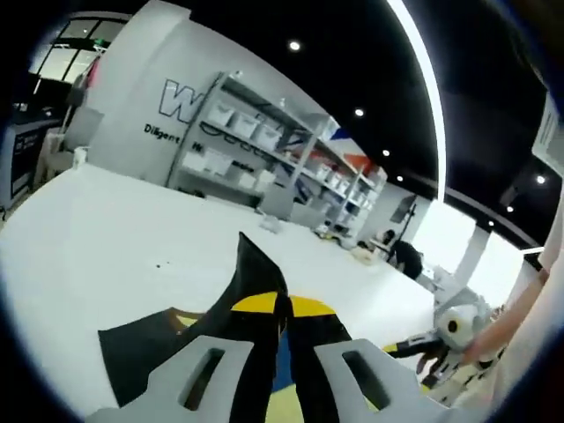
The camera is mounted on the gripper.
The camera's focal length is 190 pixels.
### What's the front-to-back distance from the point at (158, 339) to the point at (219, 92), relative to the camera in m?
1.85 meters

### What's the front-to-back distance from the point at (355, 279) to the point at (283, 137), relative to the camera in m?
2.14 meters

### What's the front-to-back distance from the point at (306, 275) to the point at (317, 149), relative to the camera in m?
2.65 meters

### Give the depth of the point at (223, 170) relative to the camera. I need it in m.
2.25 meters

